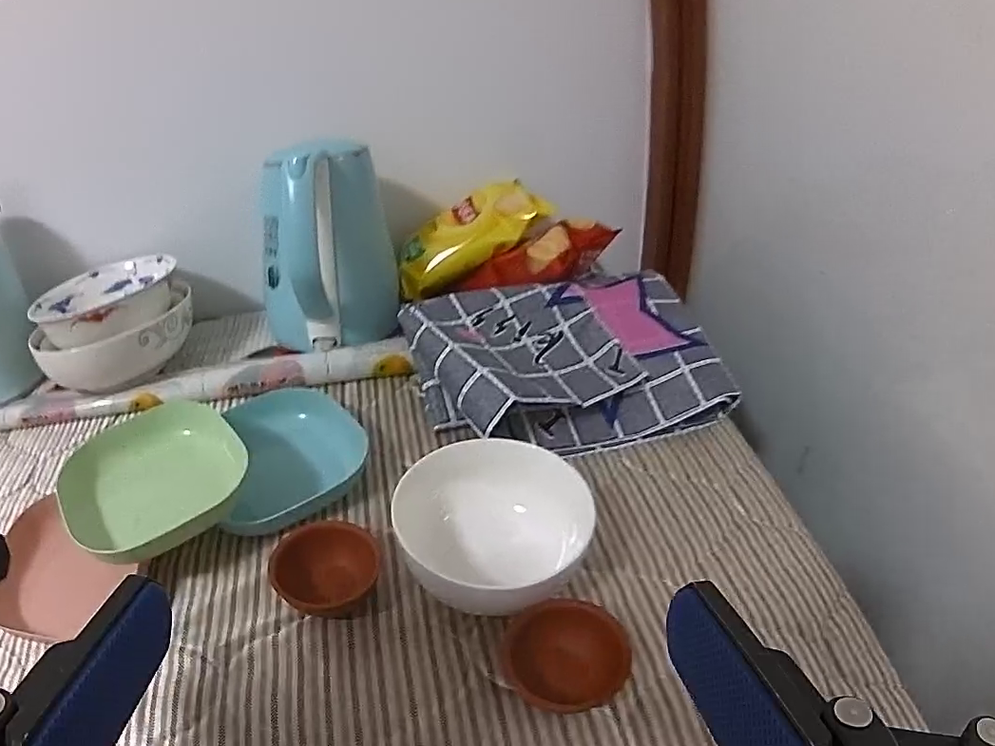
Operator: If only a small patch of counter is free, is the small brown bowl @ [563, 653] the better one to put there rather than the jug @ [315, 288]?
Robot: Yes
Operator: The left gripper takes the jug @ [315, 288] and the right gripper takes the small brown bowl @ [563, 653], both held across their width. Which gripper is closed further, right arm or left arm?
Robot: Right arm
